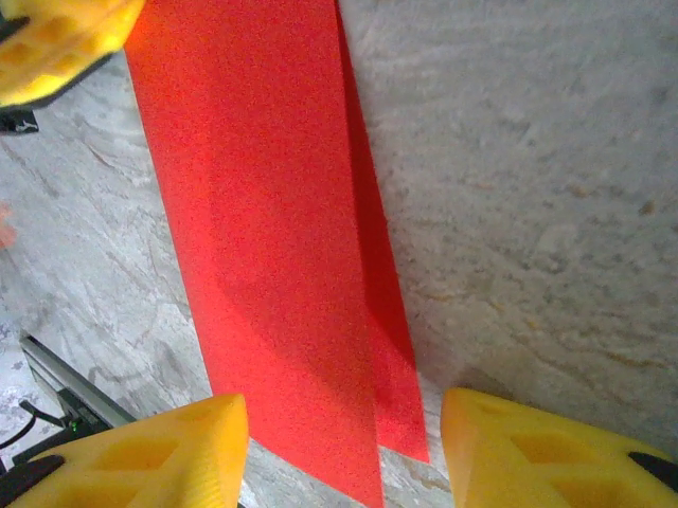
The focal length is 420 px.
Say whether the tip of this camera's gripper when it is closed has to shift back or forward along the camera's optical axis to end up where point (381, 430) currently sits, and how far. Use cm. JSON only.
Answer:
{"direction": "forward", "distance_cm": 2.2}

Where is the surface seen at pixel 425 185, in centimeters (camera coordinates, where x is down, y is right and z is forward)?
(-1.4, 1.7, 8.3)

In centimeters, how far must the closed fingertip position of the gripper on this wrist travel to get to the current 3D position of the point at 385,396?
1.9

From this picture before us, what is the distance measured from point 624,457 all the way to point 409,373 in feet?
0.16

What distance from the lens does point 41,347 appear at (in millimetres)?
520

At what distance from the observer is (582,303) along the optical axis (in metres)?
0.07

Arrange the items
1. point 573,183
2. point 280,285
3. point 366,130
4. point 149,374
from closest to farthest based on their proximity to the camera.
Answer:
1. point 573,183
2. point 366,130
3. point 280,285
4. point 149,374

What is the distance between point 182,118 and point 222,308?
0.220 ft

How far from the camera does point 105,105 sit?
16.7cm

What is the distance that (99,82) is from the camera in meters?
0.16

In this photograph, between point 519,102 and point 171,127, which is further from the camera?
point 171,127

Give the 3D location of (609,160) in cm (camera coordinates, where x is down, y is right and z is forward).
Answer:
(-1.4, 4.0, 6.1)

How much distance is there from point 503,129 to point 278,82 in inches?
2.19

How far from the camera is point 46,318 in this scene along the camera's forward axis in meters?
0.41

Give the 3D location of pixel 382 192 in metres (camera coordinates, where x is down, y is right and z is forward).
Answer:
(-0.014, 0.009, 0.091)

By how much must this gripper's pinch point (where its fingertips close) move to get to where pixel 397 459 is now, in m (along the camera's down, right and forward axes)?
(0.023, 0.015, 0.024)

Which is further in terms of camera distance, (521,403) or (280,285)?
(280,285)

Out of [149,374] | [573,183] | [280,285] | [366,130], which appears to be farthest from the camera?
[149,374]

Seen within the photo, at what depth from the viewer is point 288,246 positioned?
116 mm

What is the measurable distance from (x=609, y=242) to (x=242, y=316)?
113 millimetres

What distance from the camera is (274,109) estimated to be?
0.10 meters

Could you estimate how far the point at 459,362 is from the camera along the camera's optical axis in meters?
0.09

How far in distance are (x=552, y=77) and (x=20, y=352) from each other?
0.78 meters

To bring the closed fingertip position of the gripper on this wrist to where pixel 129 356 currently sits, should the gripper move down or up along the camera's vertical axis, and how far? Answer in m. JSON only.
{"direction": "down", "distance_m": 0.029}

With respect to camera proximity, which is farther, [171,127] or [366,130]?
[171,127]

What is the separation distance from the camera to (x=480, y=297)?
0.08 meters

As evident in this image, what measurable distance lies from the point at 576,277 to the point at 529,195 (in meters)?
0.02
